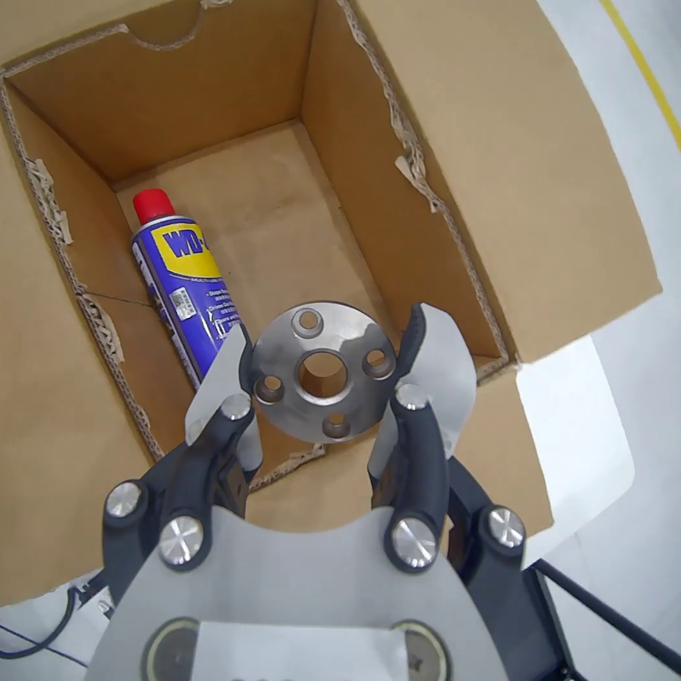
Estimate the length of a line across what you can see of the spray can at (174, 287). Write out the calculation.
True span ≈ 6.3 cm
Edge pixels: (151, 298), (218, 268)
Apparent span = √((218 − 151)² + (298 − 268)²) = 73 px
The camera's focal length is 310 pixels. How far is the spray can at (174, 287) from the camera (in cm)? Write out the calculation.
Distance = focal length × true span ÷ apparent span = 310 × 6.3 ÷ 73 = 26.8 cm
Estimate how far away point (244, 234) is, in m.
0.333
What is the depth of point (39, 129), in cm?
19.1
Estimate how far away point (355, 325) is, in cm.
11.1
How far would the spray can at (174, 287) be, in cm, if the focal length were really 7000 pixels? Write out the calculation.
Distance = focal length × true span ÷ apparent span = 7000 × 6.3 ÷ 73 = 604.1 cm
